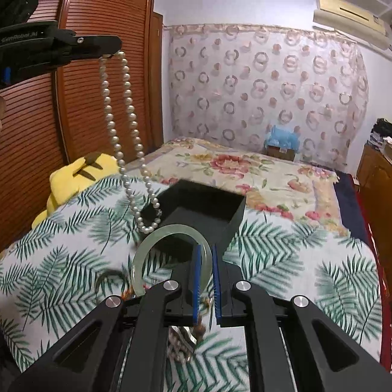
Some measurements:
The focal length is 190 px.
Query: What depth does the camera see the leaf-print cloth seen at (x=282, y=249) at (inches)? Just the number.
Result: 10.4
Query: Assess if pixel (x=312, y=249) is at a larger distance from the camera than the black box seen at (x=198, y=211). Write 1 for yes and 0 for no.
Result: 0
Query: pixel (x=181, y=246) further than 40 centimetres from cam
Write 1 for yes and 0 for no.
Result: 0
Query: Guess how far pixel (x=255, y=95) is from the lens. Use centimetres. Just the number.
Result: 173.5
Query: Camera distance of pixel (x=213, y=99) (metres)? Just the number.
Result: 1.941
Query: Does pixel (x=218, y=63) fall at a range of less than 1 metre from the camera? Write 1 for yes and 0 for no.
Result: 0
